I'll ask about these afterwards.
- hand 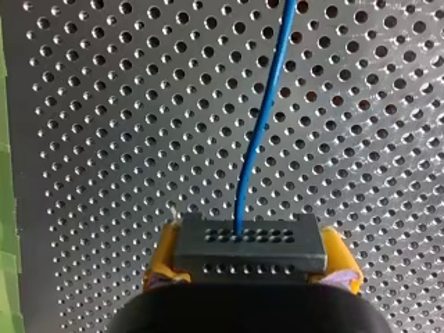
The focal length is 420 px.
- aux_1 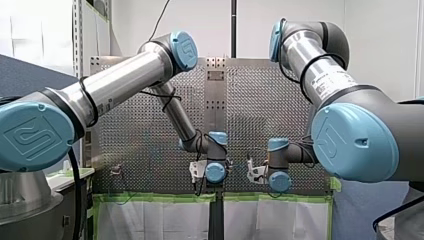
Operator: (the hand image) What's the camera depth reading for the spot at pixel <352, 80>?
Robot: approx. 302 mm
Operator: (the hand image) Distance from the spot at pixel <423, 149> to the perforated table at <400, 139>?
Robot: approx. 21 mm
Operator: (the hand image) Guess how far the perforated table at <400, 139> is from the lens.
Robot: approx. 319 mm
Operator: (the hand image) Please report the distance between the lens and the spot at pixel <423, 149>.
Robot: approx. 321 mm
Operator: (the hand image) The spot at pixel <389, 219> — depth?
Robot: approx. 356 mm
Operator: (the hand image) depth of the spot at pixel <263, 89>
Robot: approx. 319 mm
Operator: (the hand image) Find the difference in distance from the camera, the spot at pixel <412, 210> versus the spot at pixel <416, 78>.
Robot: approx. 53 mm
